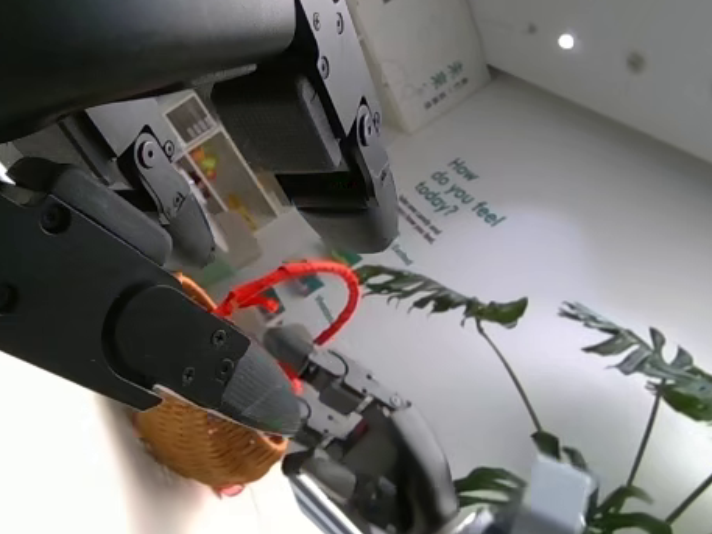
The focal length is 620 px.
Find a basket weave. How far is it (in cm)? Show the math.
Location: (211, 450)
Opposite edges: (136, 421), (268, 470)
Size in the image = √((268 − 136)² + (470 − 421)²) = 141 px
Physical size ≈ 11.3 cm
Depth = focal length × physical size ÷ size in the image = 620 × 11.3 ÷ 141 = 49.7 cm
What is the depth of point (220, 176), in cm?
405.0
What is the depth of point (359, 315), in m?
3.435
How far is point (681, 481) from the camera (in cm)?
227.7
